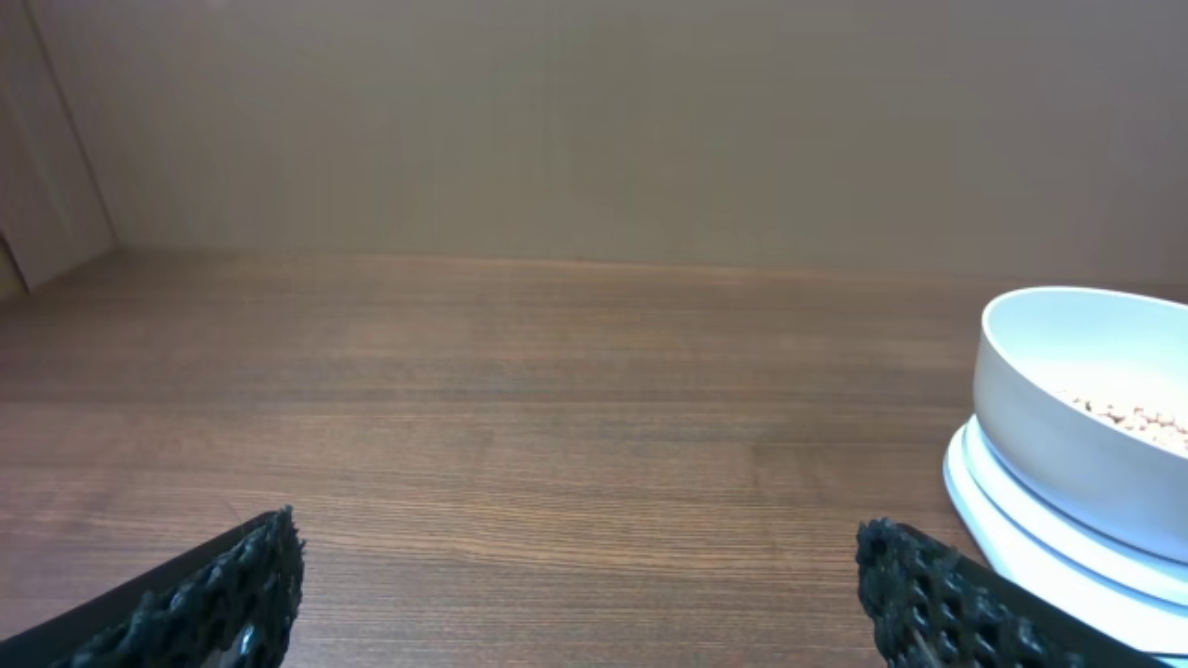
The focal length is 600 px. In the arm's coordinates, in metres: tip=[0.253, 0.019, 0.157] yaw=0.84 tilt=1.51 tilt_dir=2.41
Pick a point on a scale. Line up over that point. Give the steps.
Scale: pixel (1116, 585)
Where the gripper would land: below the picture
Offset right in the picture: about 0.230 m
Offset up in the picture: about 0.106 m
Picture right, in the arm's axes = (cos(yaw), sin(yaw)) = (cos(0.84), sin(0.84)) = (0.667, 0.745)
Picture up, in the arm's axes = (-sin(yaw), cos(yaw)) = (-0.745, 0.667)
Move = offset right * picture right + offset up * picture up = 0.230 * (0.667, 0.745) + 0.106 * (-0.745, 0.667) = (0.074, 0.242) m
Target = tip + move = (0.253, 0.019) + (0.074, 0.242) = (0.327, 0.261) m
Length of the move = sqrt(0.074^2 + 0.242^2) = 0.253 m
Lined up to begin with (within 0.02 m)? 0.253 >= 0.02, so no
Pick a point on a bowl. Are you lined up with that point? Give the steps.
Bowl: pixel (1086, 342)
Where the gripper would land: below the picture
Offset right in the picture: about 0.289 m
Offset up in the picture: about 0.233 m
Picture right, in the arm's axes = (cos(yaw), sin(yaw)) = (cos(0.84), sin(0.84)) = (0.667, 0.745)
Picture up, in the arm's axes = (-sin(yaw), cos(yaw)) = (-0.745, 0.667)
Move = offset right * picture right + offset up * picture up = 0.289 * (0.667, 0.745) + 0.233 * (-0.745, 0.667) = (0.019, 0.371) m
Target = tip + move = (0.253, 0.019) + (0.019, 0.371) = (0.272, 0.390) m
Length of the move = sqrt(0.019^2 + 0.371^2) = 0.371 m
Lined up (within 0.02 m)? 0.371 >= 0.02, so no
